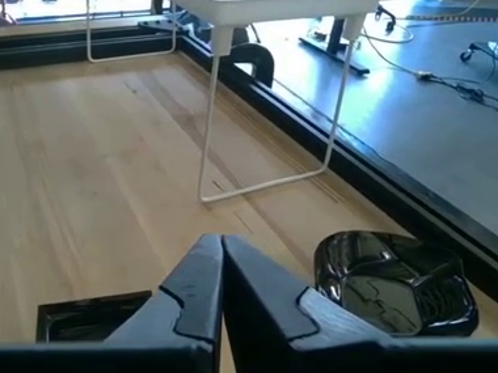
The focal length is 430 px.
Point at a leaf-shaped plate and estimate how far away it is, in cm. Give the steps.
Position in the image: (392, 284)
Endpoints: (315, 283), (468, 283)
Size in pixels = 468 - 315 = 153 px
Physical size ≈ 9.3 cm
Depth = focal length * physical size / size in pixels = 430 * 9.3 / 153 = 26.1 cm
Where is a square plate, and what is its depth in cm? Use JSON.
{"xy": [91, 321], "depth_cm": 23.0}
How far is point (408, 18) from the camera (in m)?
3.961
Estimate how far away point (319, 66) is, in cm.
311.2
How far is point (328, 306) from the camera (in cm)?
6.8
